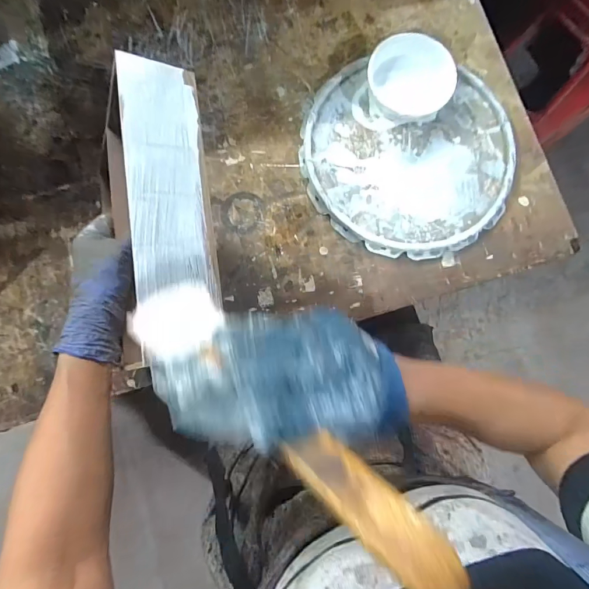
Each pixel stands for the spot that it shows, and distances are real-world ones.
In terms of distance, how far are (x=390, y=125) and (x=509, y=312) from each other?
0.82 meters

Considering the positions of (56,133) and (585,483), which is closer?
(585,483)

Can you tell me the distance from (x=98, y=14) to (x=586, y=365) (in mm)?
1461

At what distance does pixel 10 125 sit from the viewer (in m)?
0.49

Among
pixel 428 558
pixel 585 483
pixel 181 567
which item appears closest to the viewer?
pixel 428 558

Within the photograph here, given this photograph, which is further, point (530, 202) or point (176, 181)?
point (530, 202)

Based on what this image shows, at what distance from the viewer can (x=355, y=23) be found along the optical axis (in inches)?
21.15

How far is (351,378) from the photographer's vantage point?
182mm

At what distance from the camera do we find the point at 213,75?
20.46 inches

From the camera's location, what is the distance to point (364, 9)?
545mm

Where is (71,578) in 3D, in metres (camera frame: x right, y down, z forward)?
(-0.140, 0.178, 0.219)

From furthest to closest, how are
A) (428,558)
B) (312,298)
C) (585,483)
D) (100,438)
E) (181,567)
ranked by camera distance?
(181,567), (312,298), (100,438), (585,483), (428,558)

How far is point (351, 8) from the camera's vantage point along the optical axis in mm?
543

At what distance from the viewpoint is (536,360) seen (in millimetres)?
1048

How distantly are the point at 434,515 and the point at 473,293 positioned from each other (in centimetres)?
101.8

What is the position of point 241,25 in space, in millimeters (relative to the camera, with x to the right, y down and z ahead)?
(-81, -409, 534)

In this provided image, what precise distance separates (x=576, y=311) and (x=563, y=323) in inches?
2.48

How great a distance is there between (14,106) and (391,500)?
670 millimetres

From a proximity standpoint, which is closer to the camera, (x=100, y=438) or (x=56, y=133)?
(x=100, y=438)

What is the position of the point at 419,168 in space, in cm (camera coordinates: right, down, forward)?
(17.9, -18.0, 50.1)

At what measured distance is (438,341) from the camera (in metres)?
1.09

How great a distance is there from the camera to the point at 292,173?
498 mm

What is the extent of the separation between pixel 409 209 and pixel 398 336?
0.20 metres
